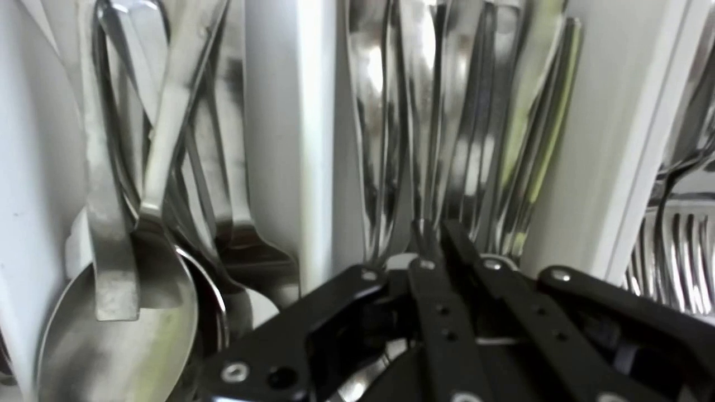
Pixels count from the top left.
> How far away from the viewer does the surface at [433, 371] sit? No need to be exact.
8 cm
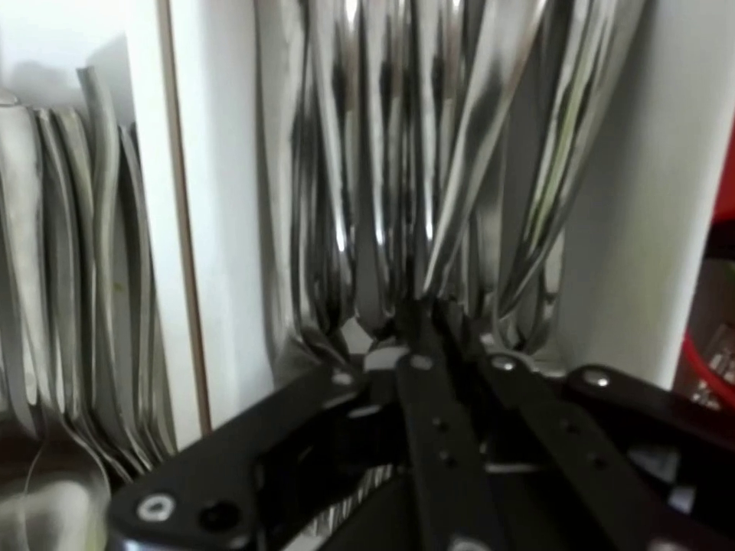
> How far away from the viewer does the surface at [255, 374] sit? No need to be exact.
17 cm
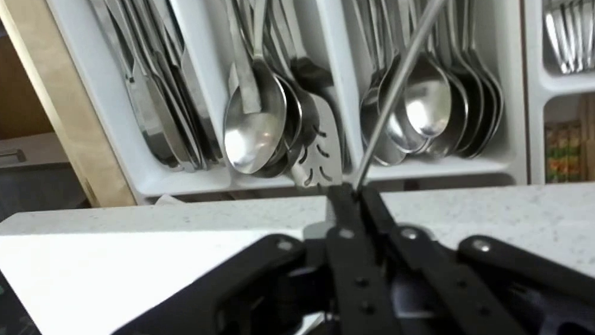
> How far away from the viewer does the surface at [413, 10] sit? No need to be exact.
32 cm
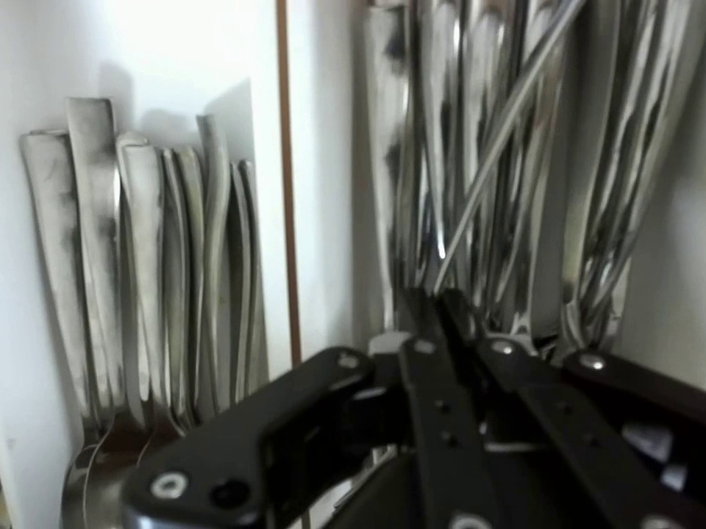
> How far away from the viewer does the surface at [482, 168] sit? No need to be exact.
17 cm
